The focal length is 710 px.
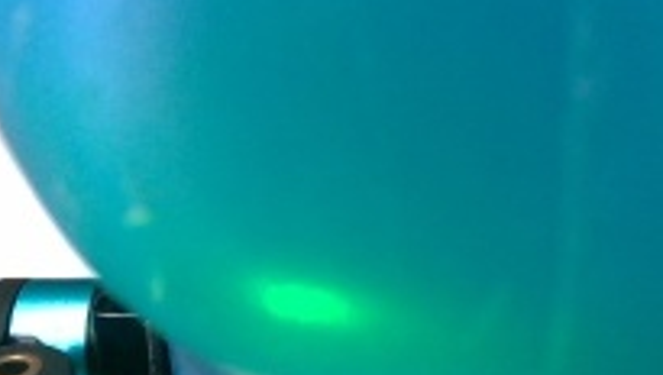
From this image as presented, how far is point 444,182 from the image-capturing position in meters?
0.048

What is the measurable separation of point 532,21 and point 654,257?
0.020 meters

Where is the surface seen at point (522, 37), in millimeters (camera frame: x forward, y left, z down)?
(44, -12, -9)

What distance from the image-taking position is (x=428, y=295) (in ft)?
0.169

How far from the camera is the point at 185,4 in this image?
45 mm

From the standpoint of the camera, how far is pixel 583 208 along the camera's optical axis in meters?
0.049

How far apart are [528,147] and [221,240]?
2.3 centimetres

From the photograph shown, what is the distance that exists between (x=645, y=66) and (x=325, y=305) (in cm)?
2.7

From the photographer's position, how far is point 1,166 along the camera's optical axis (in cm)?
30.8

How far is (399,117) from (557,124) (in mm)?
10

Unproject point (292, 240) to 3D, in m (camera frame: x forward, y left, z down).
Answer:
(0.051, 0.003, 0.004)

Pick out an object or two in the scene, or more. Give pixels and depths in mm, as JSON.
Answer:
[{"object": "bottle", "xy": [444, 88], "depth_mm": 45}]

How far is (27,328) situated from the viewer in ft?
0.255

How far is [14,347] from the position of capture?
6.9 cm

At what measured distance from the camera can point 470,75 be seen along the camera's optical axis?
0.045 meters
